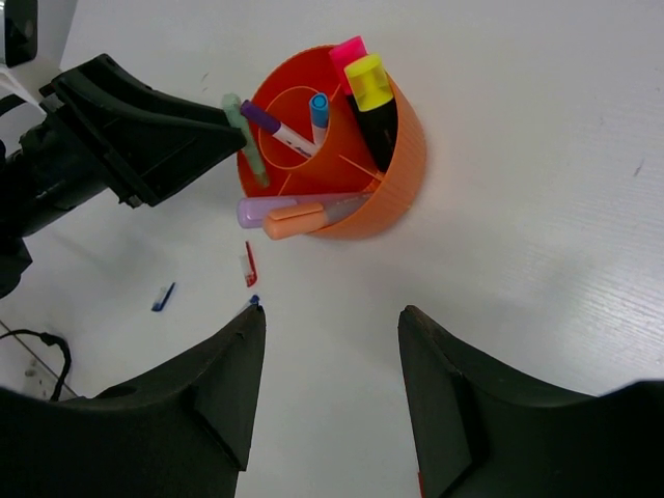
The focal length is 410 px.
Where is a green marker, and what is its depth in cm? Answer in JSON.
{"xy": [231, 103], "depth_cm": 29.6}
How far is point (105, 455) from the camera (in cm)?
5.1
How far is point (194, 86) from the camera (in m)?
0.52
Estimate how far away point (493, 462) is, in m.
0.06
